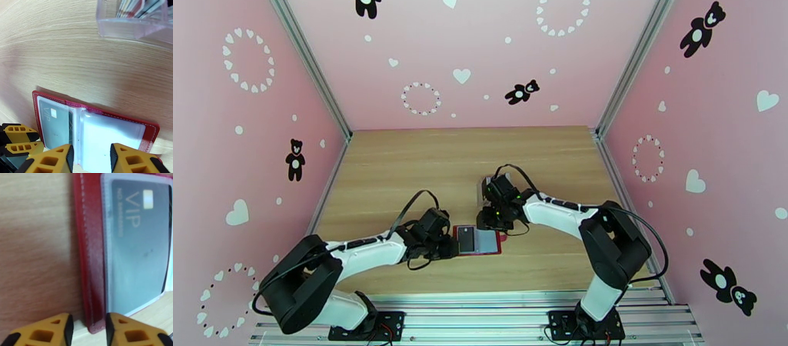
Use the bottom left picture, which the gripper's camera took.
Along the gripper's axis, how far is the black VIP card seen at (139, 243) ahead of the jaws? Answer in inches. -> Approximately 1.0 inches
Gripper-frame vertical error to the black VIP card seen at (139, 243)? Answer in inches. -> 1.6 inches up
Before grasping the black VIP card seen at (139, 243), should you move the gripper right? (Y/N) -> Y
